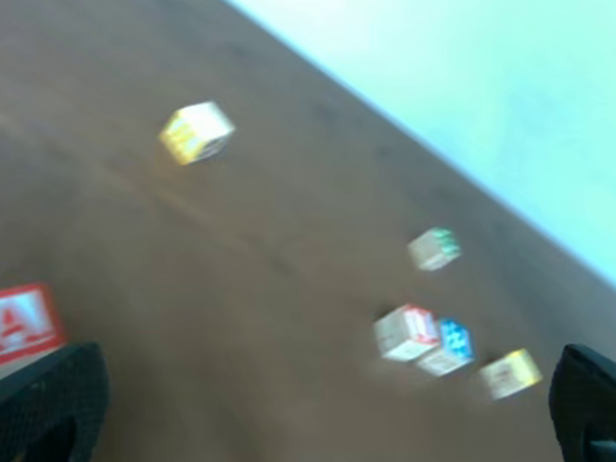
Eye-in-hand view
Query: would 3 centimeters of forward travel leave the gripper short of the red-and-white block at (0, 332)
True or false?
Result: true
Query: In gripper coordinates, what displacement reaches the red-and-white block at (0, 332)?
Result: The gripper should go 12.4 centimeters left, 5.6 centimeters down and 7.2 centimeters forward.
